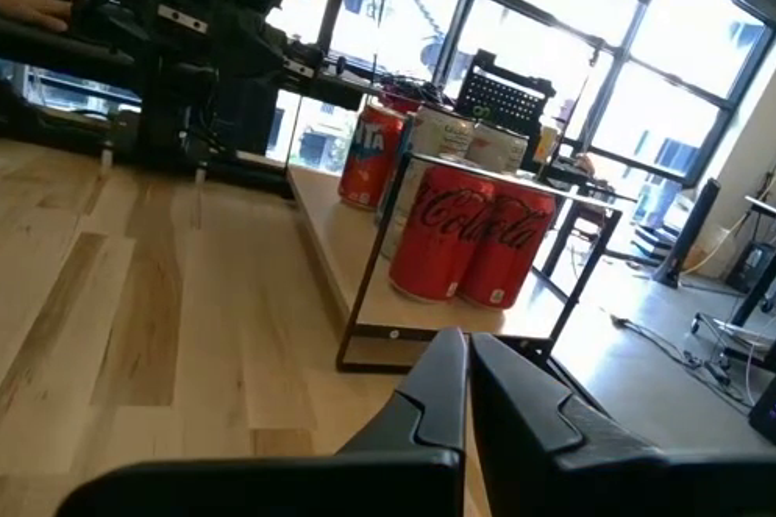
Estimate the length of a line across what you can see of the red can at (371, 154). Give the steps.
Real span: about 12.3 cm
Edge pixels: (357, 204), (386, 107)
Span in pixels = sqrt((386 - 357)^2 + (204 - 107)^2) = 101 px
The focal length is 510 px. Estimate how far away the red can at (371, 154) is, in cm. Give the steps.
Depth = focal length * real span / span in pixels = 510 * 12.3 / 101 = 62.1 cm
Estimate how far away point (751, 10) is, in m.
4.013
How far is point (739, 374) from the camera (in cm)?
310.5
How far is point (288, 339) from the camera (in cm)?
41.4
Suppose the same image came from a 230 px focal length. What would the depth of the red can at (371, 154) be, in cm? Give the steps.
Depth = focal length * real span / span in pixels = 230 * 12.3 / 101 = 28.0 cm
